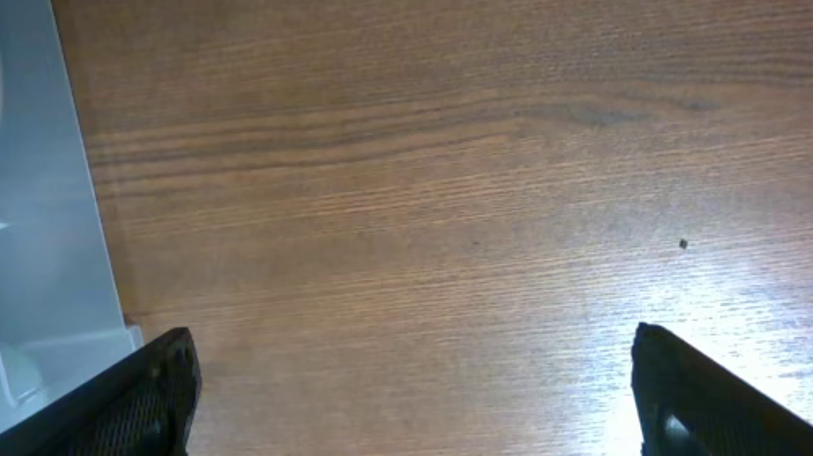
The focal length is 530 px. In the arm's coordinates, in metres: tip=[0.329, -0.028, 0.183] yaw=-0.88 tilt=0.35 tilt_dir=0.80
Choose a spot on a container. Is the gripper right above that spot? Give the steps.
Container: at (7, 329)
Going straight down, the gripper lands at: (418, 200)
Gap right in the picture ~ -0.238 m
Gap up in the picture ~ -0.079 m
Picture right, in the arm's axes = (cos(yaw), sin(yaw)) = (cos(-0.88), sin(-0.88)) = (0.637, -0.771)
Picture up, in the arm's axes = (-sin(yaw), cos(yaw)) = (0.771, 0.637)
Move = gap right * picture right + gap up * picture up = -0.238 * (0.637, -0.771) + (-0.079) * (0.771, 0.637) = (-0.213, 0.133) m
Goal = tip + move = (0.329, -0.028) + (-0.213, 0.133) = (0.116, 0.105) m
Distance to move = sqrt((-0.213)**2 + 0.133**2) = 0.251 m
Lined up (within 0.02 m)? 0.251 >= 0.02, so no
